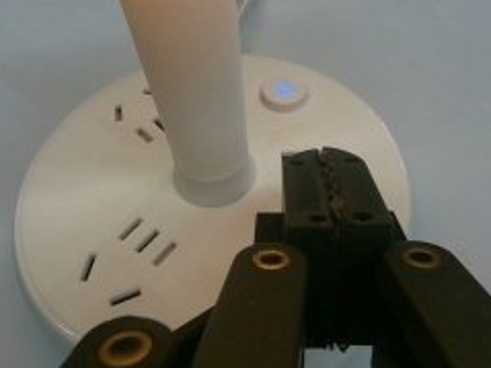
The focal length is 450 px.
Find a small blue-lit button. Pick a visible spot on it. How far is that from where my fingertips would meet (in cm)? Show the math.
Where the fingertips would meet: pixel (315, 202), depth ≈ 11.4 cm
Small blue-lit button: pixel (284, 91), depth ≈ 15.0 cm
Ahead = object depth − fingertip depth = 15.0 − 11.4 = 3.6 cm
Right of the fingertips ≈ -0.7 cm
Down from the fingertips ≈ -3.5 cm
Distance = √(ahead² + right² + down²) = √(3.6² + (-0.7)² + (-3.5)²) = 5.1 cm
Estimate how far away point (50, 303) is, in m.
0.11
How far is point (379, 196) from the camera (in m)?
0.08
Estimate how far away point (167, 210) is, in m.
0.12
